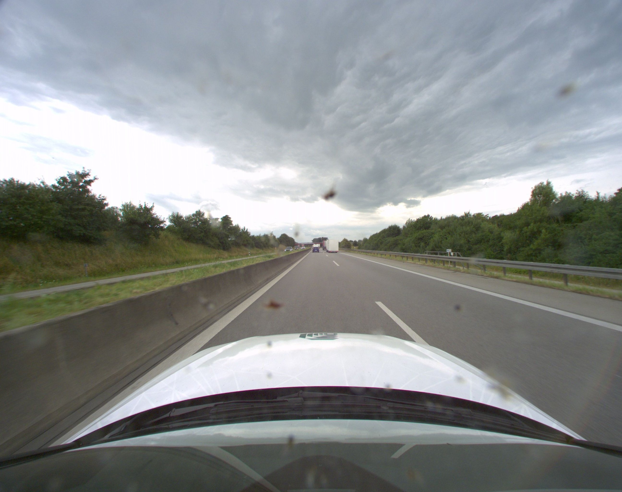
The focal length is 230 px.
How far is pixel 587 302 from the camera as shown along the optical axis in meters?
5.85

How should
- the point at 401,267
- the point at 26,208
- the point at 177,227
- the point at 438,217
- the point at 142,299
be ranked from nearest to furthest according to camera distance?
the point at 142,299 < the point at 401,267 < the point at 26,208 < the point at 177,227 < the point at 438,217

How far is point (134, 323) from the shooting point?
3202 millimetres

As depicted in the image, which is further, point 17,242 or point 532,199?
point 532,199

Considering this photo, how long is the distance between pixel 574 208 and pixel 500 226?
55.6 feet

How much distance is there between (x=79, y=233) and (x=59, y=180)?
19.4ft

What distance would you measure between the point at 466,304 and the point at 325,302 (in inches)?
137

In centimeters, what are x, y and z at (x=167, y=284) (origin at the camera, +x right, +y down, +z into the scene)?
(-294, 79, 465)

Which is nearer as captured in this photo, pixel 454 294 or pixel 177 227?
pixel 454 294

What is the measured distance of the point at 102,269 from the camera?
2085 cm

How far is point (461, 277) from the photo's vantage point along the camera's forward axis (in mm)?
10443

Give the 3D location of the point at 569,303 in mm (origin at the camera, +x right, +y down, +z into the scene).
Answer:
(6312, 1436, 5773)

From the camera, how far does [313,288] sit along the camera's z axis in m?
8.29

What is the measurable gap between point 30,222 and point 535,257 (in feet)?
163

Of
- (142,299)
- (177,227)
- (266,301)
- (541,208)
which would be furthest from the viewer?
(177,227)

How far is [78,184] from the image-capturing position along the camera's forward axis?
75.6ft

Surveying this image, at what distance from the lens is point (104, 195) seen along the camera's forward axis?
24.3m

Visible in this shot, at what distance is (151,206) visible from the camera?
31.1 metres

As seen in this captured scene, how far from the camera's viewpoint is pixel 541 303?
228 inches

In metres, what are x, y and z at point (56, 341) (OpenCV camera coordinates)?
(-2.56, 0.95, 2.30)

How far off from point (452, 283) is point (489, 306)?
11.5 ft

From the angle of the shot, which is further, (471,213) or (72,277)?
(471,213)

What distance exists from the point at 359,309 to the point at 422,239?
60.1 m
